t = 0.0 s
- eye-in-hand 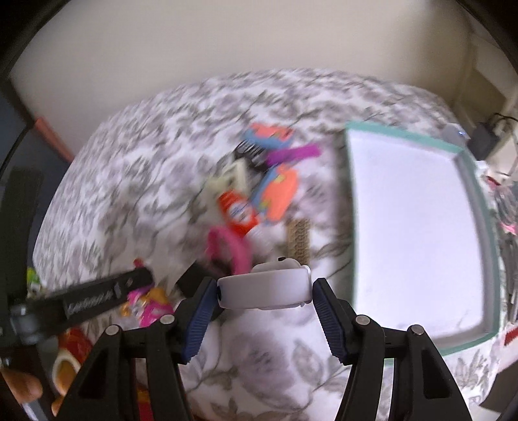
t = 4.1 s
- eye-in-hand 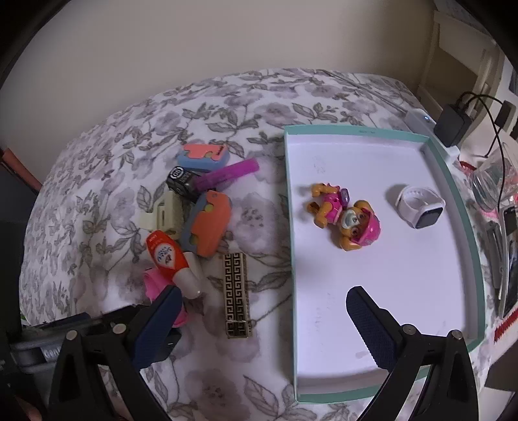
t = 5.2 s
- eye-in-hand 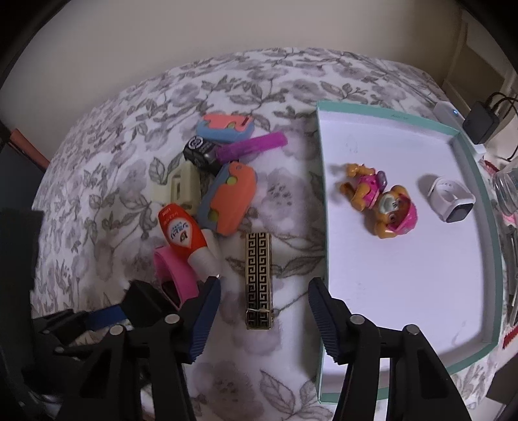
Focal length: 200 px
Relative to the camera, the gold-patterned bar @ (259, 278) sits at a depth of 15.5 cm.
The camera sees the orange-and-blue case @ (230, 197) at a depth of 17.7 cm.
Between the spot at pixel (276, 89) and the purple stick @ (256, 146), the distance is 14.3 cm.
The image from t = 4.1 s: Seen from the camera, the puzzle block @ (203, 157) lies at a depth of 24.2 cm.
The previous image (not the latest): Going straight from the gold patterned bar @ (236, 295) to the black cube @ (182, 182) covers 14.3 cm.
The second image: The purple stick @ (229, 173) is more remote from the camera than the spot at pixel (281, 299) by 4.8 cm.
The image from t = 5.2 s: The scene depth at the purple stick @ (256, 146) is 20.0 cm.
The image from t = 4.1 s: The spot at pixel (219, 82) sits 37.2 cm from the camera.
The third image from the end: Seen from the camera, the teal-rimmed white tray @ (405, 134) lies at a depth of 22.1 cm.
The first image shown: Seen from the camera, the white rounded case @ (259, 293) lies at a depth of 10.4 cm.
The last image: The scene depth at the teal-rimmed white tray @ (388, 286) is 14.5 cm.
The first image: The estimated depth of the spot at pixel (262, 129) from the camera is 27.3 cm.
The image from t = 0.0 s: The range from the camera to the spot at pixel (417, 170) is 21.7 cm.
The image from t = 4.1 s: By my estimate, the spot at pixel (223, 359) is 16.0 cm from the camera.
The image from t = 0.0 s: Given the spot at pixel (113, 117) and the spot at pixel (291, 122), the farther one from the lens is the spot at pixel (113, 117).
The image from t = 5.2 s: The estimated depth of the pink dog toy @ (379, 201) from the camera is 14.5 cm.
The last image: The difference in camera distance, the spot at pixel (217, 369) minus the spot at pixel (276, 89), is -11.0 cm.
